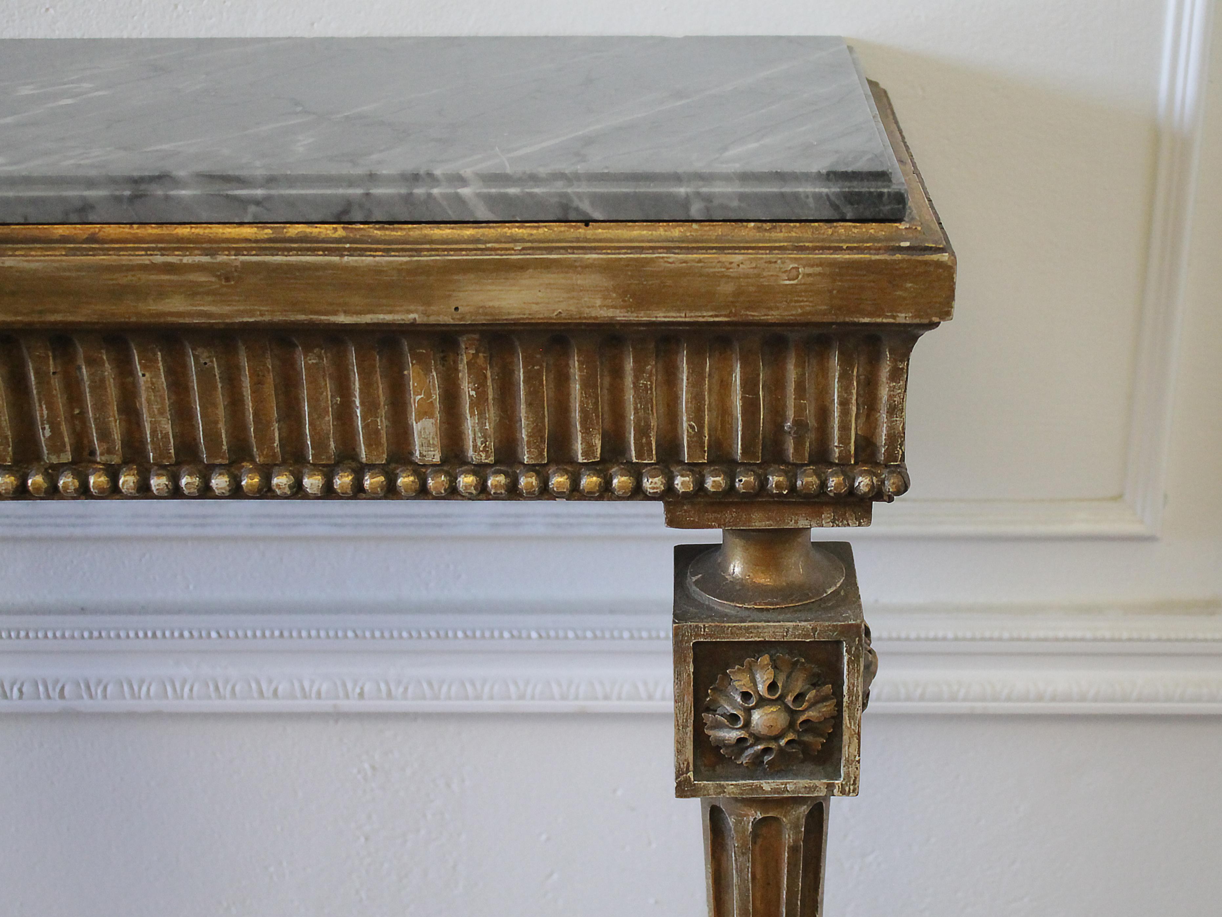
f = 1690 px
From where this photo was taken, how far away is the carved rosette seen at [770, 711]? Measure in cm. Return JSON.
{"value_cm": 65.1}
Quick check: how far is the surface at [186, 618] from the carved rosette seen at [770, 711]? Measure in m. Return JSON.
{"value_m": 0.457}
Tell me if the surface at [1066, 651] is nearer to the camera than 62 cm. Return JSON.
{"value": false}
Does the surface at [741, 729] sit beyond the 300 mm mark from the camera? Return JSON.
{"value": true}
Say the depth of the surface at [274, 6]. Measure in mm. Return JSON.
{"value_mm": 867}
